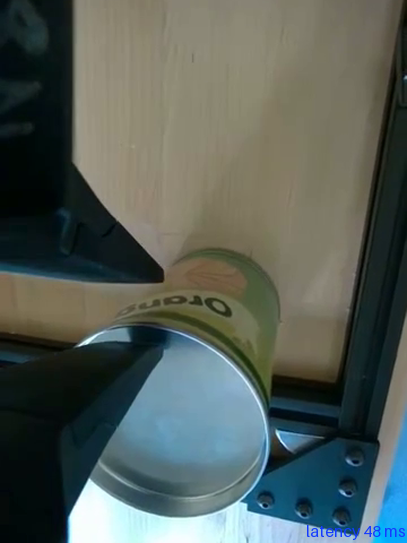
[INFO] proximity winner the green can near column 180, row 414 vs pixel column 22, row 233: Pixel column 22, row 233.
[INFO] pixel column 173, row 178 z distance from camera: 18.1cm.
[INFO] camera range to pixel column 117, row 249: 7.4cm.
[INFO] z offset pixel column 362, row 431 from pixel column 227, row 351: 7.2cm.
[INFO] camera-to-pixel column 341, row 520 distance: 18.8cm.
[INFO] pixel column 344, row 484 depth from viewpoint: 18.3cm.
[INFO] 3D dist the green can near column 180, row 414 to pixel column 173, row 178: 11.2cm.
